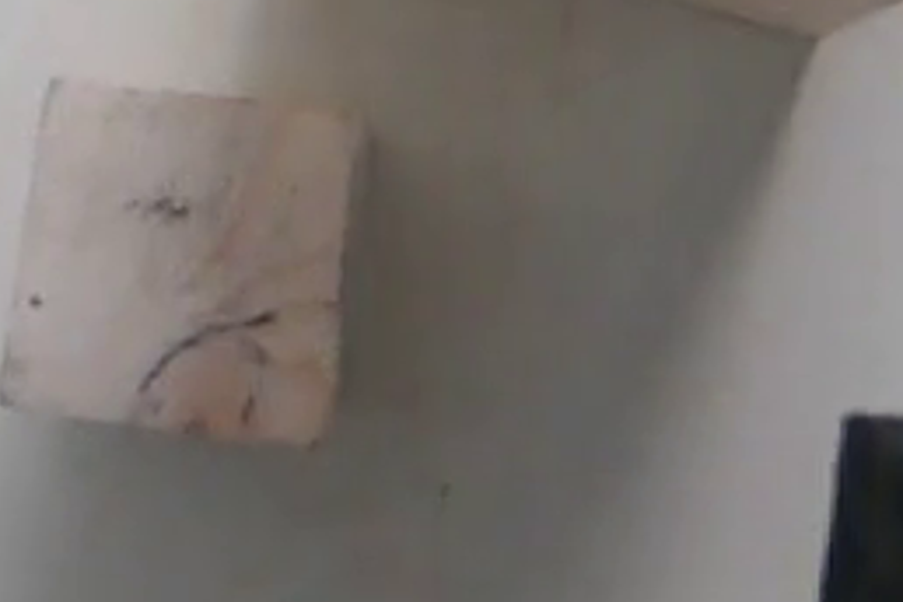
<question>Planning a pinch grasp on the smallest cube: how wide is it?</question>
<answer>38 millimetres</answer>
